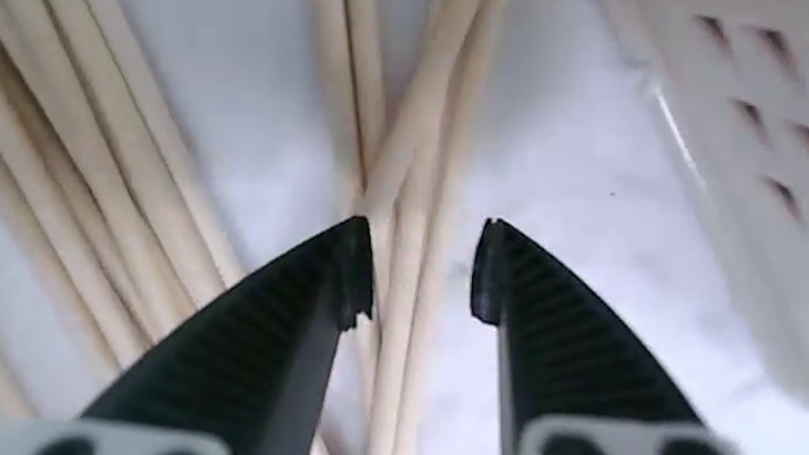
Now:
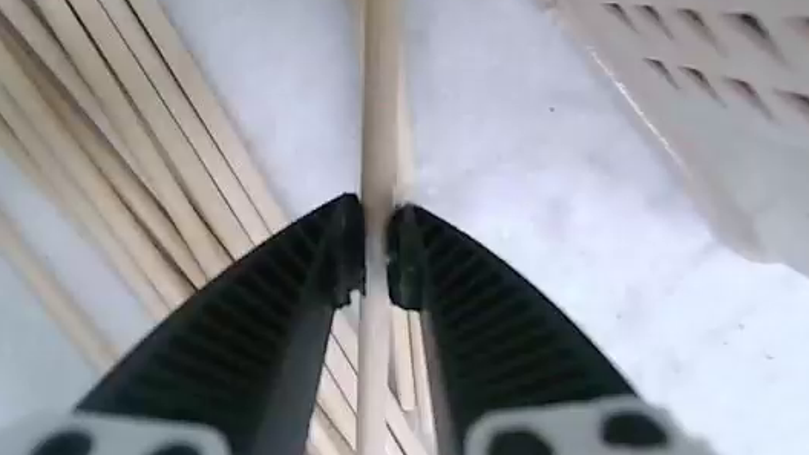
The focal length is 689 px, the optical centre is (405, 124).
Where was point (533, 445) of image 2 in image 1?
on the gripper
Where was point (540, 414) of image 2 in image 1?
on the gripper
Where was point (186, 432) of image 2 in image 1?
on the gripper
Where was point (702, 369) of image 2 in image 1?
out of view
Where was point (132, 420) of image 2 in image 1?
on the gripper
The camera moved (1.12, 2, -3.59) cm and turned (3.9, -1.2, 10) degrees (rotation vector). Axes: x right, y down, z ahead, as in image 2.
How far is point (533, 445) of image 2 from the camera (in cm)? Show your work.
In image 1: it moves with the camera, so can't triangulate
Depth ≈ 7.5 cm
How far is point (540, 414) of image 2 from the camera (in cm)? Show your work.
In image 1: it moves with the camera, so can't triangulate
Depth ≈ 7.9 cm
